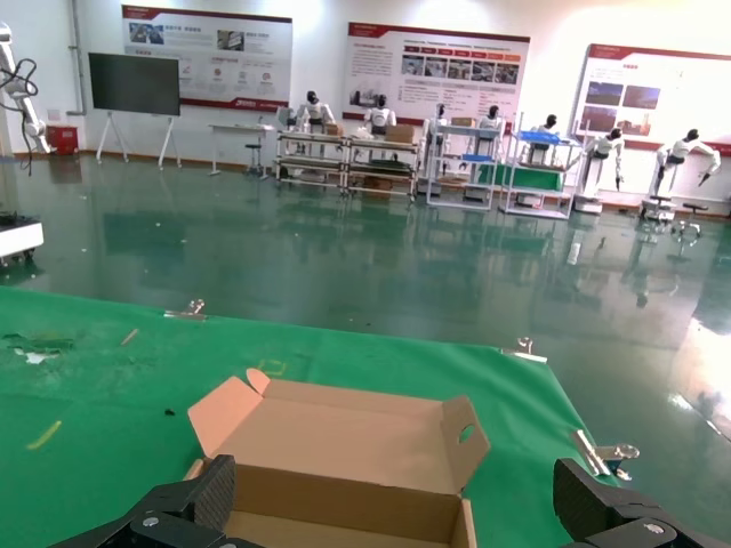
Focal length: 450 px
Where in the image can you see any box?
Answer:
(342,451)
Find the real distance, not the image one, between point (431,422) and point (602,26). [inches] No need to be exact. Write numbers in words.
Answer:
two hundred thirty-nine inches
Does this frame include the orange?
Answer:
nope
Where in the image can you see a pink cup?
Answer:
not in view
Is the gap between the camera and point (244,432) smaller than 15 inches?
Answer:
nope
